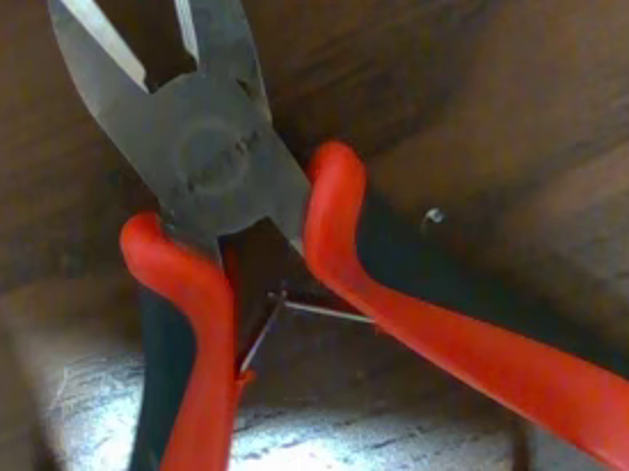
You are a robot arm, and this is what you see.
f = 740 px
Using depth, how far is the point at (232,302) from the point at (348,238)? 14 millimetres.
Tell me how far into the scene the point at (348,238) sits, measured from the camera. 73 millimetres.
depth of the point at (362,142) 79 millimetres.
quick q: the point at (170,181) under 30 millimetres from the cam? No.
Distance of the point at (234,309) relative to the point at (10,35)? 36 millimetres.
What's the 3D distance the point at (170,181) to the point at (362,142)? 21 millimetres.
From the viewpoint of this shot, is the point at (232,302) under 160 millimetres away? Yes.
